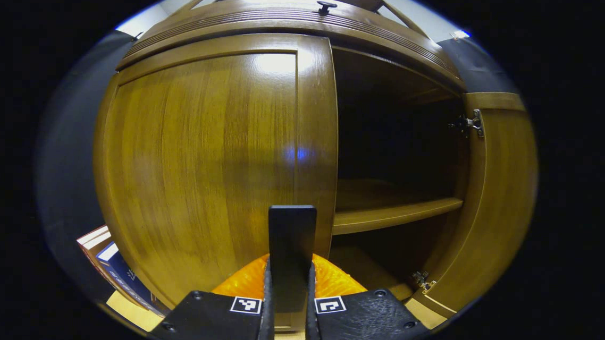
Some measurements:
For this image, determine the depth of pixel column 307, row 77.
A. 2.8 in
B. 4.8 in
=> B.
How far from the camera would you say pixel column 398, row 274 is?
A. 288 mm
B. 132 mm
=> A.
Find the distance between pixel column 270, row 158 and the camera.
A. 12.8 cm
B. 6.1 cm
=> A.
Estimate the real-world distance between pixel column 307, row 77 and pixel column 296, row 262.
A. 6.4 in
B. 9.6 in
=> A.
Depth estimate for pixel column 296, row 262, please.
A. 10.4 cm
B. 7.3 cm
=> A.
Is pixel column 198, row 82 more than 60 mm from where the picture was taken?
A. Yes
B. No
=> A.
